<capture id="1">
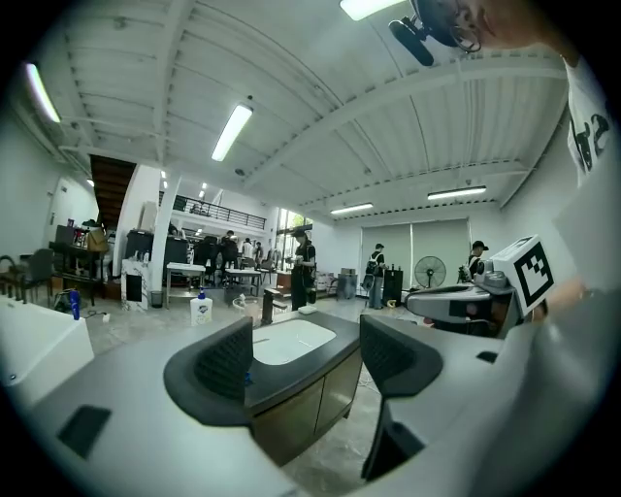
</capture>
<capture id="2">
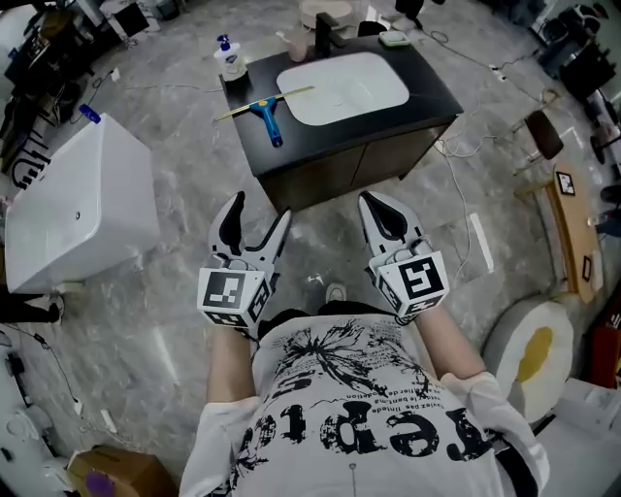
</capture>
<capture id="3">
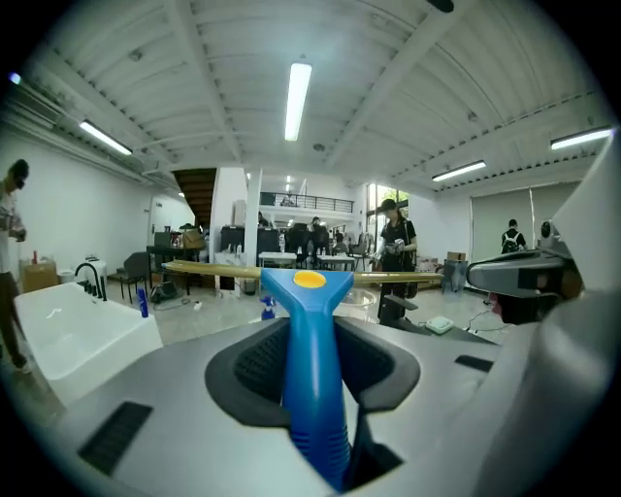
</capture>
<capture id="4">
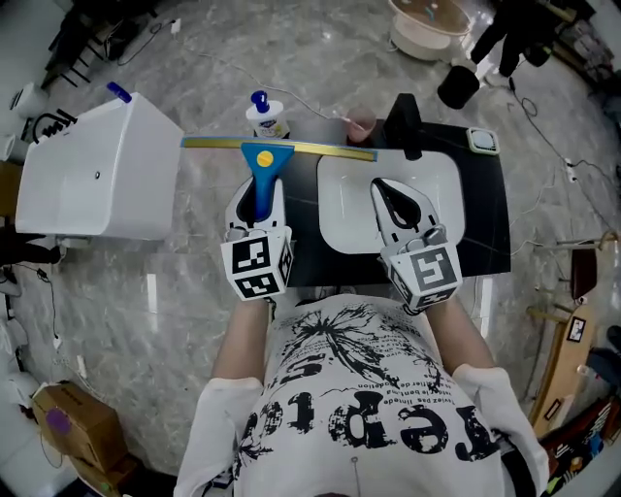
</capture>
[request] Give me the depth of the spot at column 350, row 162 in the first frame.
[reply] 2.52 m
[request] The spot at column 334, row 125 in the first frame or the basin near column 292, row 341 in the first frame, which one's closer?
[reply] the basin near column 292, row 341 in the first frame
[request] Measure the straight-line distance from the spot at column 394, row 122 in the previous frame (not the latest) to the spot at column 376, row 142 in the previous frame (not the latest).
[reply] 0.62 m
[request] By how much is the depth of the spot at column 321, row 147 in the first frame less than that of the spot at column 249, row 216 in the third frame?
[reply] 0.80 m
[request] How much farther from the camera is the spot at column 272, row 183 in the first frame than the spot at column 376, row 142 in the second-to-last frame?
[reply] 1.30 m
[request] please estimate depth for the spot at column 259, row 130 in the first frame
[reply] 1.91 m
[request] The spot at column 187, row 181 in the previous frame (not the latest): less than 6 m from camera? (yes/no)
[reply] yes
